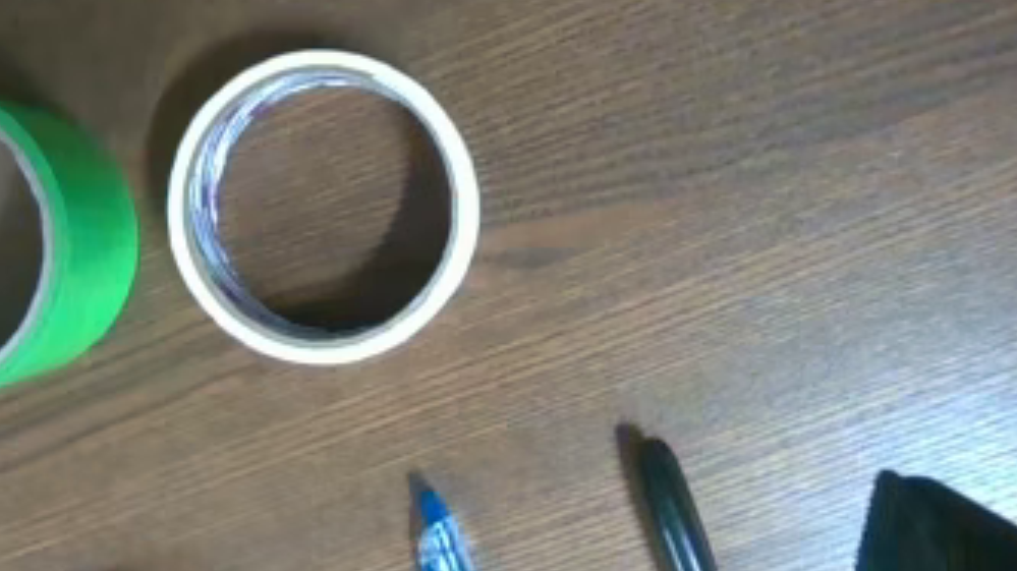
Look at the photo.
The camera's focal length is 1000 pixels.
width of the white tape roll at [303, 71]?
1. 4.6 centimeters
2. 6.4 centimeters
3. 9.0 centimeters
3. 9.0 centimeters
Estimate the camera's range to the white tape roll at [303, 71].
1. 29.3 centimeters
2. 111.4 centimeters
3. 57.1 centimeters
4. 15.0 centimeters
1. 29.3 centimeters
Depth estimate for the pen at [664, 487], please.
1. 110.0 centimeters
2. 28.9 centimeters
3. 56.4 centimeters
2. 28.9 centimeters
